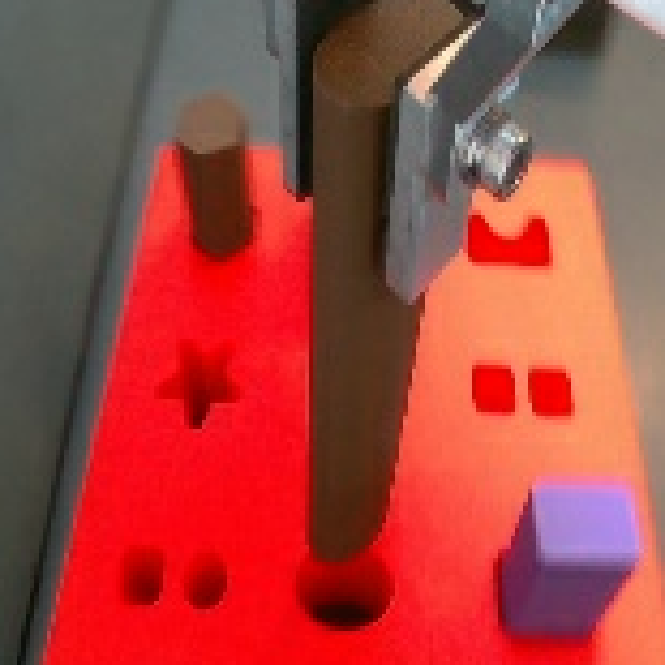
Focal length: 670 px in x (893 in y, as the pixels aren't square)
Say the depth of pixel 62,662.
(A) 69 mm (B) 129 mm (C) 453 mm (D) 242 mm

(D) 242 mm

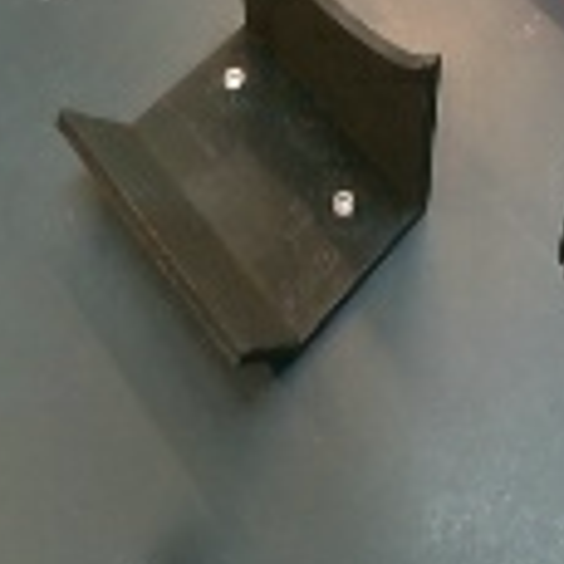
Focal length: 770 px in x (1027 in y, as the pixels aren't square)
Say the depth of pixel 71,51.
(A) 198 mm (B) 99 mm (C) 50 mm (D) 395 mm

(D) 395 mm

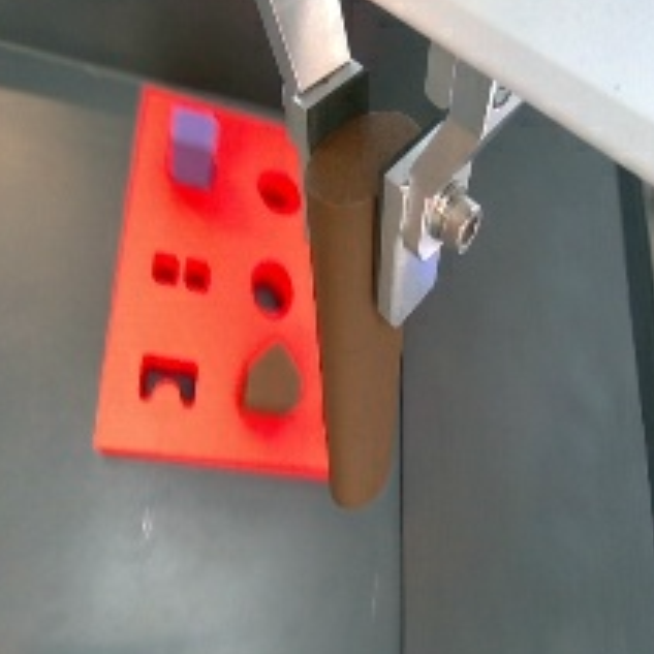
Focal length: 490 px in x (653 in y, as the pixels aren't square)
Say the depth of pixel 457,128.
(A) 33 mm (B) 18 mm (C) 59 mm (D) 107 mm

(D) 107 mm

